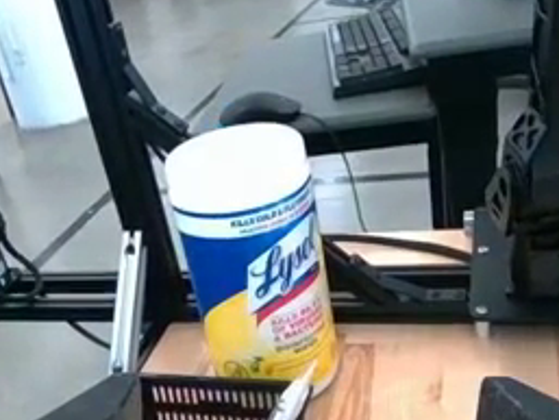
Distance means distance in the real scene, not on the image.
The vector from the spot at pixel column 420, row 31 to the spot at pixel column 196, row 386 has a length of 691 mm.
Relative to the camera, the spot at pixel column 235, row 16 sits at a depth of 5281 mm.
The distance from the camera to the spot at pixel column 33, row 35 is 4430 mm.
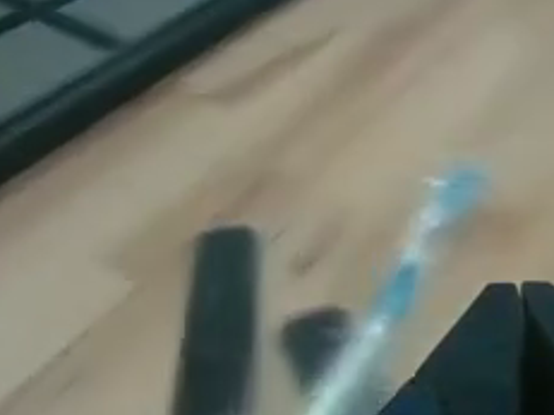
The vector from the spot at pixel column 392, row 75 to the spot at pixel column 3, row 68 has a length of 1768 mm.
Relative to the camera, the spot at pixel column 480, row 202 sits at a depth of 374 mm.
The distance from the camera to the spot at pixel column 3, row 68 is 2056 mm.
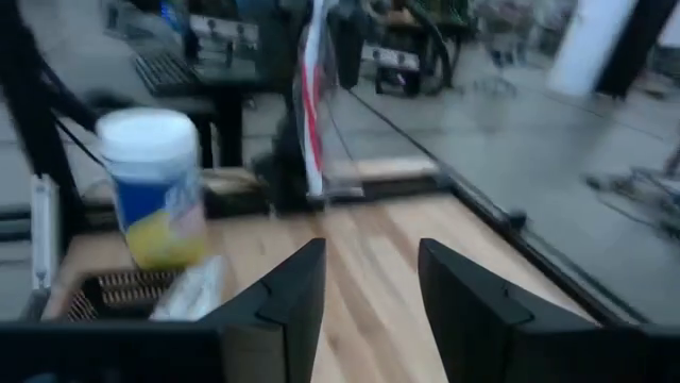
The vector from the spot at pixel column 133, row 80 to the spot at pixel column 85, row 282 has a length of 776 mm.
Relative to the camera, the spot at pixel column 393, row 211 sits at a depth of 702 mm.
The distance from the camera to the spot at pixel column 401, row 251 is 596 mm.
